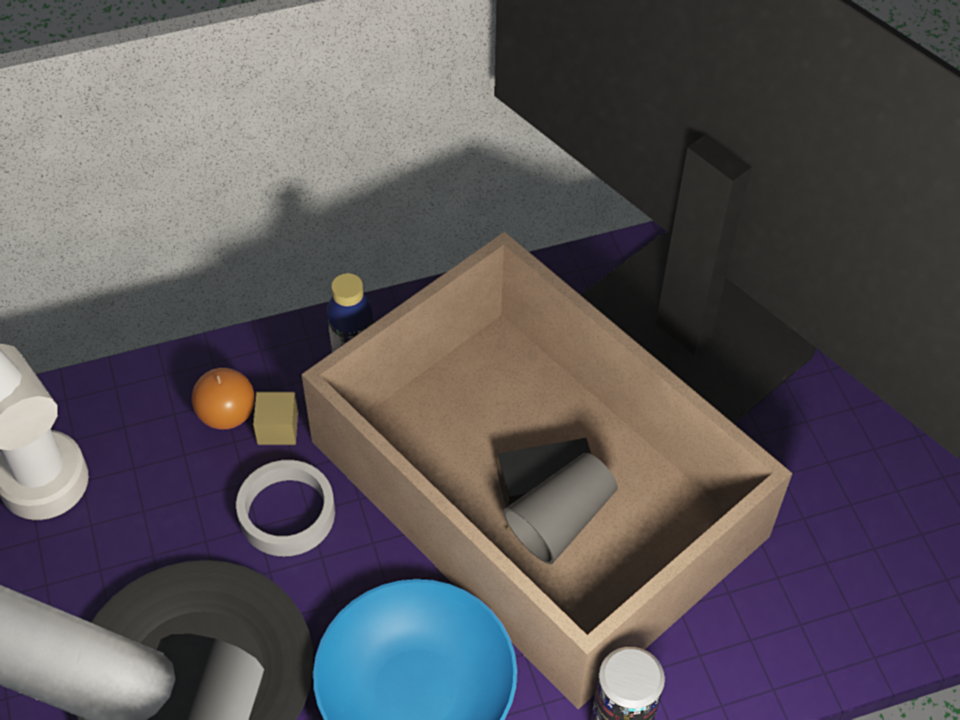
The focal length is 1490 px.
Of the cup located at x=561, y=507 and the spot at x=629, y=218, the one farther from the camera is the spot at x=629, y=218.
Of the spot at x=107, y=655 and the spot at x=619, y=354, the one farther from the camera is the spot at x=619, y=354.
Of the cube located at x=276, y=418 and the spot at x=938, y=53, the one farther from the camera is the spot at x=938, y=53.
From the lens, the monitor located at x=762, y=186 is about one hundred thirty-four centimetres away.
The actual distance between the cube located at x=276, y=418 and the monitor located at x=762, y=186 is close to fifty-two centimetres.
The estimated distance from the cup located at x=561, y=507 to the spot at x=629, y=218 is sixty-eight centimetres.
